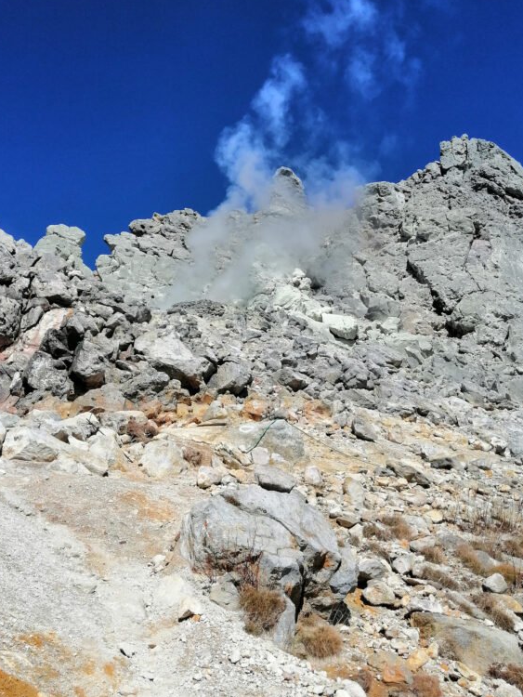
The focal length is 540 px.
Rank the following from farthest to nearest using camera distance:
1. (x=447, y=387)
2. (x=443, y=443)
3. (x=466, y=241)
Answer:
(x=466, y=241)
(x=447, y=387)
(x=443, y=443)

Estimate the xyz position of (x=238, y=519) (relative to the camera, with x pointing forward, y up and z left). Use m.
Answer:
(10.54, -3.20, 0.46)

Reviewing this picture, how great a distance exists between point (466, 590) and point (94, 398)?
14.4m

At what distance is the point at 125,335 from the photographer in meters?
24.4

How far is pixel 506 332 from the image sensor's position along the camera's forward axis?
3694cm

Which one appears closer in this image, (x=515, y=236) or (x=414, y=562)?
(x=414, y=562)

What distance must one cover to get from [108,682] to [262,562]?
3.39m

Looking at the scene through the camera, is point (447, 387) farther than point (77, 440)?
Yes

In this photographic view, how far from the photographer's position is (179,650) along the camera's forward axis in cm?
793

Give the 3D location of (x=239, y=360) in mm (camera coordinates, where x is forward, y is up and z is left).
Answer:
(25156, -498, 1065)

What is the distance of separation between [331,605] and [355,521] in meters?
3.70

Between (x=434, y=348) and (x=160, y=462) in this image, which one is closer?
(x=160, y=462)

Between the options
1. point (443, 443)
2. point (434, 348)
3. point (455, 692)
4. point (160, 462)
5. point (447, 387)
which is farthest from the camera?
point (434, 348)

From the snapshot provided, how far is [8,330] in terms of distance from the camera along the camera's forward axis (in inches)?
904

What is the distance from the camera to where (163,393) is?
21537 millimetres

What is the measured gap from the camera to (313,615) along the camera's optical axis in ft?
32.8

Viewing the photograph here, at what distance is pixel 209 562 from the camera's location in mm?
9992

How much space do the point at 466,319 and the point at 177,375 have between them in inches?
924

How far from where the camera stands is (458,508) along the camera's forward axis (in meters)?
15.7

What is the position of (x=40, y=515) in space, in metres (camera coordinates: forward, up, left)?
(11.52, -3.52, 4.71)

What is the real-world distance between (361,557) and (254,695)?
5293 mm

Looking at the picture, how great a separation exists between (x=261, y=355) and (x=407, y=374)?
9031 millimetres

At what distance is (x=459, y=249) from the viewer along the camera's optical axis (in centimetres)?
4126
